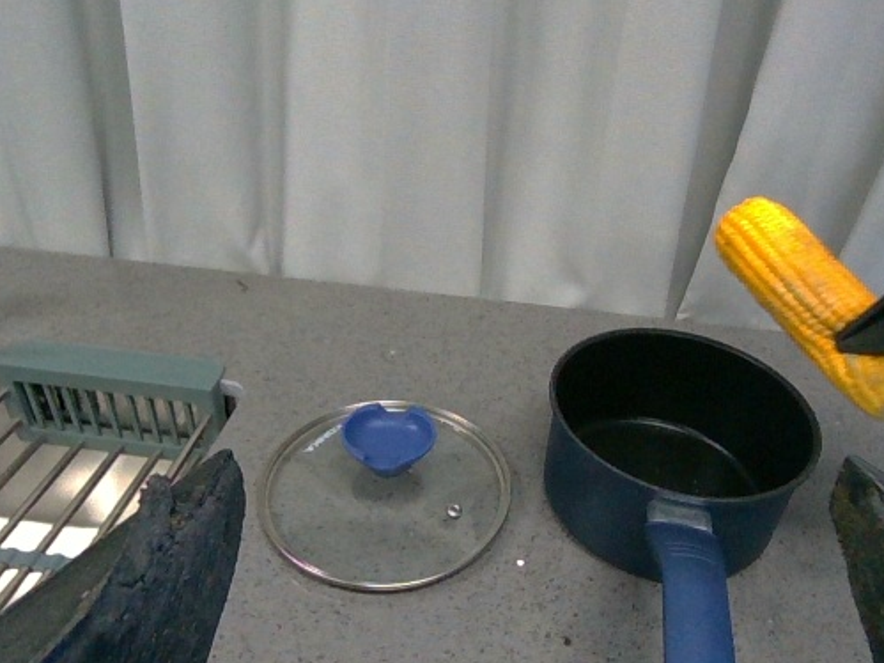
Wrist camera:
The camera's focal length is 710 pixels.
**Checking: how far is the corn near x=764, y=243 from my camera right now? Answer in a sentence.**
It's roughly 39.2 cm from the lens.

**where's the lid near x=387, y=495 from the tool tip, lateral vertical and depth
Tell me briefly.**
Approximately 6.5 cm left, 26.4 cm down and 29.2 cm forward.

**To grab the corn, do I steer left or right? Tell me briefly.**
Right, no doubt.

